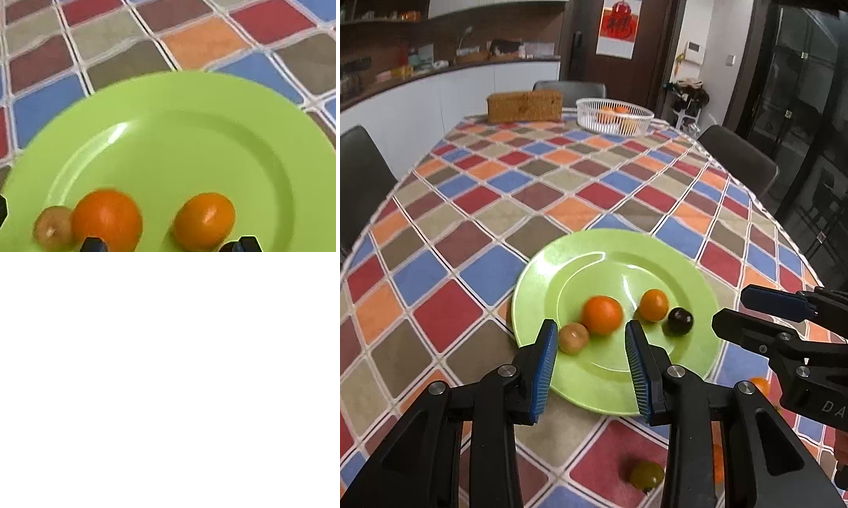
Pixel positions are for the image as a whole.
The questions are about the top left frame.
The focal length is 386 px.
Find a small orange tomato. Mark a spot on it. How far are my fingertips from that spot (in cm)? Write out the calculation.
Where the fingertips would meet: pixel (172, 250), depth ≈ 12.9 cm
Small orange tomato: pixel (205, 222), depth ≈ 19.8 cm
Ahead = object depth − fingertip depth = 19.8 − 12.9 = 6.9 cm
Right of the fingertips ≈ 1.7 cm
Down from the fingertips ≈ 0.5 cm
Straight-line distance = √(ahead² + right² + down²) = √(6.9² + 1.7² + 0.5²) = 7.1 cm
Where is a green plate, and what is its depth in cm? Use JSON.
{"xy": [183, 104], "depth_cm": 27.6}
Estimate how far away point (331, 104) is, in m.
0.27
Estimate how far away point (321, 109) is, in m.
0.27
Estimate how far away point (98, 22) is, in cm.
39.7
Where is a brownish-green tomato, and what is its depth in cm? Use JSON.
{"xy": [54, 226], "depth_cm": 21.0}
